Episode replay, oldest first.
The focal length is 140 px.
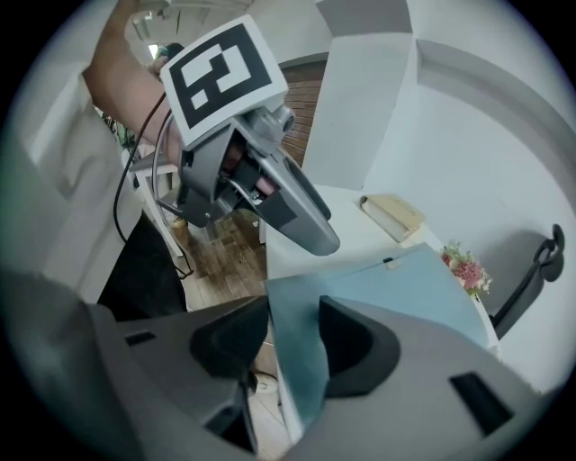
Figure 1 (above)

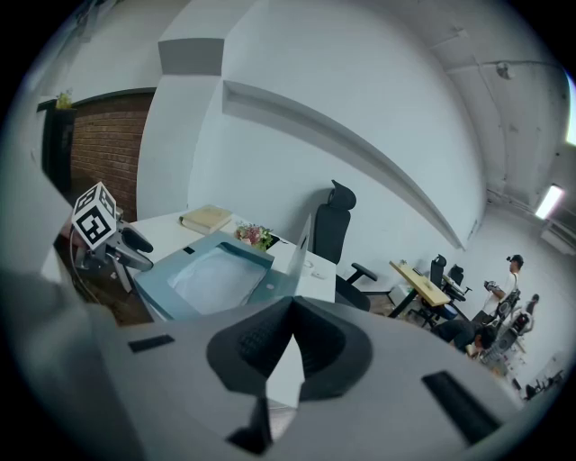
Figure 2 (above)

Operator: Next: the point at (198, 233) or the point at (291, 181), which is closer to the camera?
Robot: The point at (198, 233)
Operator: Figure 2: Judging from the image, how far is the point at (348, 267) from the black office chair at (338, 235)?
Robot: 59.9 cm
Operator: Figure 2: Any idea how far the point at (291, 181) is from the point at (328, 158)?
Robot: 31.6 cm
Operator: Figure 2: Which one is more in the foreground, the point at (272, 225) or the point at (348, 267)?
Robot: The point at (272, 225)
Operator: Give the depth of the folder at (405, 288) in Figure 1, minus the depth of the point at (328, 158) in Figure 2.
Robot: -76.0 cm
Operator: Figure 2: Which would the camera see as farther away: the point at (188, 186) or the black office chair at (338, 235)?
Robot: The black office chair at (338, 235)
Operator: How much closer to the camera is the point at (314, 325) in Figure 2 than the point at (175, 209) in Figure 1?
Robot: 4.4 cm
